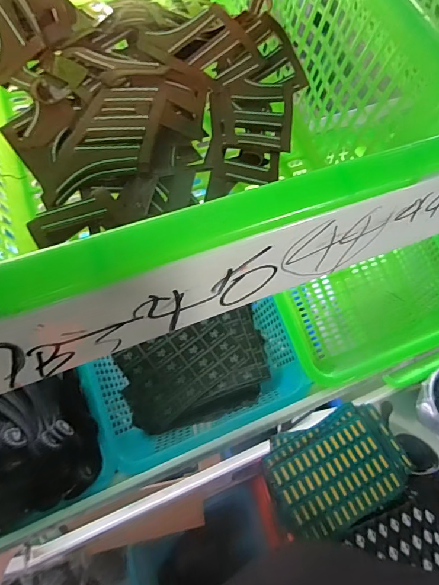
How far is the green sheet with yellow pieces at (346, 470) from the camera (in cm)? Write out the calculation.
Endpoints: (277, 513), (399, 444)
Actual size ≈ 25.3 cm
Size in pixels = sqrt((399 - 277)^2 + (513 - 444)^2) = 140 px
Focal length ≈ 390 px
Distance from the camera = focal length * actual size / size in pixels = 390 * 25.3 / 140 = 70.5 cm
